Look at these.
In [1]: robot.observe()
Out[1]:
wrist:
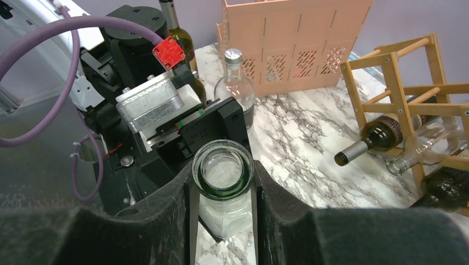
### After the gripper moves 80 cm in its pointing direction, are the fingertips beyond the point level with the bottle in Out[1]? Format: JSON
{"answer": true}

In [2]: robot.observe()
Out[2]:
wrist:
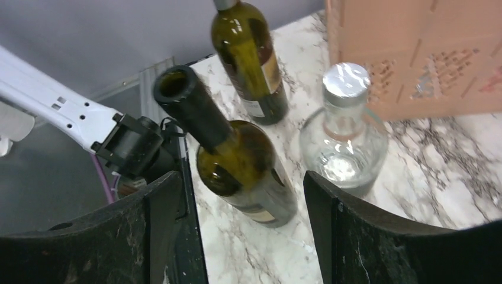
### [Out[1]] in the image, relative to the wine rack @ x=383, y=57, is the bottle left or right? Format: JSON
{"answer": "left"}

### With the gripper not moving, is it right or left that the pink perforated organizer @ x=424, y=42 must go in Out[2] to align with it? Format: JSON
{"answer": "left"}

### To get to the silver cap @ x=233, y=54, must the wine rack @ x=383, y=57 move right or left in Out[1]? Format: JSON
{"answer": "left"}

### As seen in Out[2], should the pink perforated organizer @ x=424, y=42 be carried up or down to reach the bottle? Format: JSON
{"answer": "down"}

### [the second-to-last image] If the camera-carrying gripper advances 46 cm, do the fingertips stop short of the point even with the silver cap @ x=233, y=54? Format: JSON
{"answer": false}

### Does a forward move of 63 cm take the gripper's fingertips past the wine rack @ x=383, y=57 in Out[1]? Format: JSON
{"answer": true}

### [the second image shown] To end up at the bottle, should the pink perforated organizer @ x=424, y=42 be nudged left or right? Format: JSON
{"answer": "left"}

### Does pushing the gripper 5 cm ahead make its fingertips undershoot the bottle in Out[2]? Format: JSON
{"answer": false}

